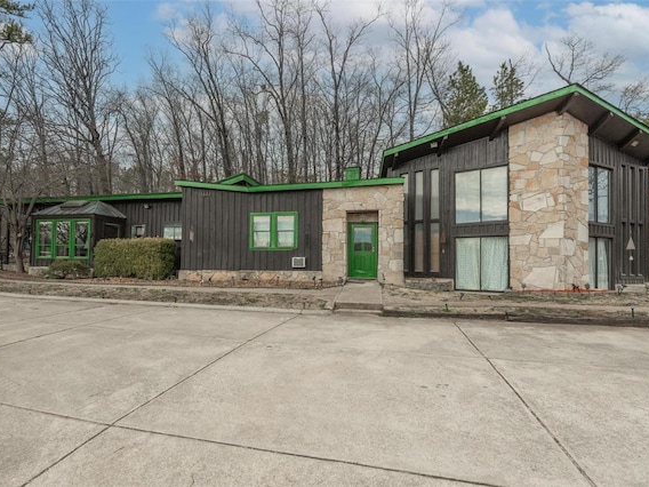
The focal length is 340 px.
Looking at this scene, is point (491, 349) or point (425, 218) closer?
point (491, 349)

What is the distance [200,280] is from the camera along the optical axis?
41.1ft

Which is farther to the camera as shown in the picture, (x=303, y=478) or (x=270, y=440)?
(x=270, y=440)

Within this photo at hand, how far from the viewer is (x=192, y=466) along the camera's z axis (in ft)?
6.95

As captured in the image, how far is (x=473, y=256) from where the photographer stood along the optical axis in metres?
11.9

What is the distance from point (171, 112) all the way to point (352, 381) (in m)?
29.6

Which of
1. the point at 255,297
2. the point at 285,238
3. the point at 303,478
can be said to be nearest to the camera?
the point at 303,478

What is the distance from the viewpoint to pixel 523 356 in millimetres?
4622

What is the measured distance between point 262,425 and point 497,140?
39.0ft

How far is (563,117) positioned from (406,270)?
690cm

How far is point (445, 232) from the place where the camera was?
12.4 m

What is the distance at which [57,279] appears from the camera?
507 inches

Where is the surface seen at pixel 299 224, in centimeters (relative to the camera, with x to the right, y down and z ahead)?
(-91, -69, 1233)

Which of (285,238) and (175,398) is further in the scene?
(285,238)

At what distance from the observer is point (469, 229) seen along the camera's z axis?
11.9 m

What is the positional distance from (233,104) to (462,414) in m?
28.2

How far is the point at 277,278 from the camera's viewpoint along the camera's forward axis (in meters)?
12.3

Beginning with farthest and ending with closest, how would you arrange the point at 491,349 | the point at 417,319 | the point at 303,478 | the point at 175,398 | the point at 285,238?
the point at 285,238 > the point at 417,319 > the point at 491,349 > the point at 175,398 > the point at 303,478

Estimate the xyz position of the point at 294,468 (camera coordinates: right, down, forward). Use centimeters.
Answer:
(-19, 141, 213)

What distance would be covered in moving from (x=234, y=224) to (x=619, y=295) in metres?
12.2

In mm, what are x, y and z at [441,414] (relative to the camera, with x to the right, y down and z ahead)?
(986, 1443, 2898)

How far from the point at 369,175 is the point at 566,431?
2463cm

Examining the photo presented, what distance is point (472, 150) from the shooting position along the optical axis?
12.1 metres
